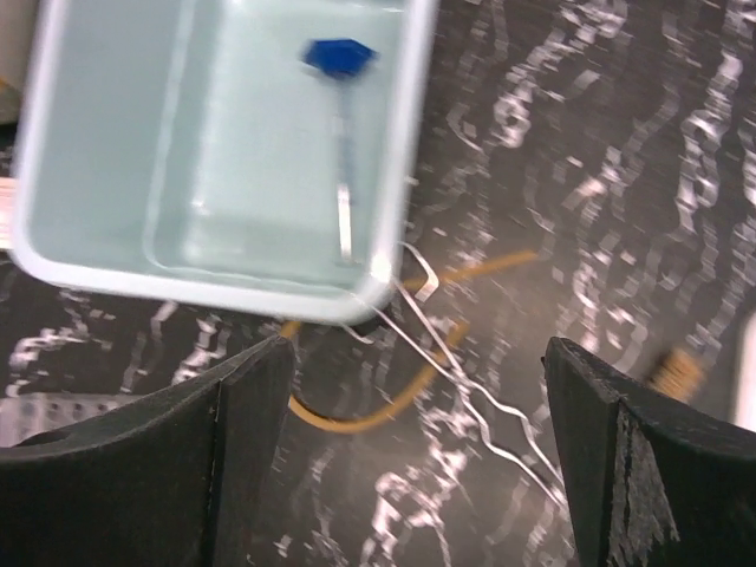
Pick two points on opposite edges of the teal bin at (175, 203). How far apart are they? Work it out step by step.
Physical span ≈ 22.4 cm
Opposite edges: (25, 112), (412, 166)
Span in the image = sqrt((412 - 25)^2 + (166 - 112)^2) = 391 px
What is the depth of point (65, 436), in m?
0.08
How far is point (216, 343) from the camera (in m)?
0.42
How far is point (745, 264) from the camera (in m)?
0.42
